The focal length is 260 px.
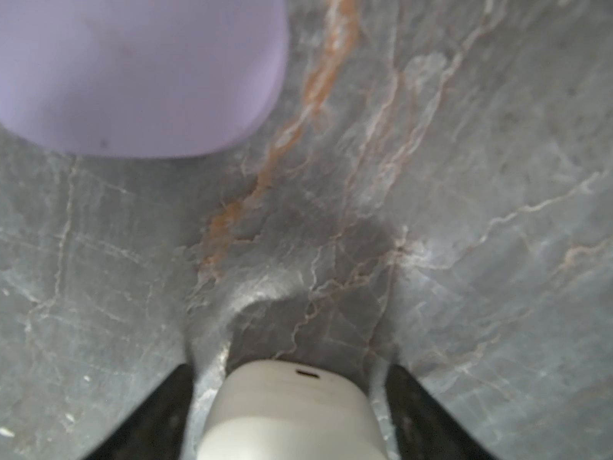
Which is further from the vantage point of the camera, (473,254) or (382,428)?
(382,428)

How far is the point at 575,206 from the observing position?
0.255 ft

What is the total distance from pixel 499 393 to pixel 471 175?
81mm

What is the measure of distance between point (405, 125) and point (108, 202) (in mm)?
87

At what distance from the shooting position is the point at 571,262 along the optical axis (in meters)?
0.08

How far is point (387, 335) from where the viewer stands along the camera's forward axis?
3.57 inches

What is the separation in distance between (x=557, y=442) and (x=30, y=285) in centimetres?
20.7

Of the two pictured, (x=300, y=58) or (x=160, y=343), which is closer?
(x=300, y=58)

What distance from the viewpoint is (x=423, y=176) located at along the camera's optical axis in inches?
2.91

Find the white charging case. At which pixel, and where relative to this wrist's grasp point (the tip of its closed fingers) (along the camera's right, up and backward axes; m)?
[290,413], offset (0.002, 0.002, 0.021)

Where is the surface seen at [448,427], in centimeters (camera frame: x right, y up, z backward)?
(3.5, -4.6, -6.6)

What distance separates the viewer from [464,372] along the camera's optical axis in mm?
97

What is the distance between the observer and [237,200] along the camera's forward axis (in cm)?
7.5

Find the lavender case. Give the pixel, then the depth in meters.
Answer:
[111, 75], 0.043 meters

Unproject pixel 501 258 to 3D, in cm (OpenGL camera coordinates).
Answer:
(6.0, -0.8, -8.3)

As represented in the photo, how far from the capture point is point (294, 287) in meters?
0.08

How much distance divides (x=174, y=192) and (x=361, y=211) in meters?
0.06

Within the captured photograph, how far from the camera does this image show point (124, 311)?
86 millimetres
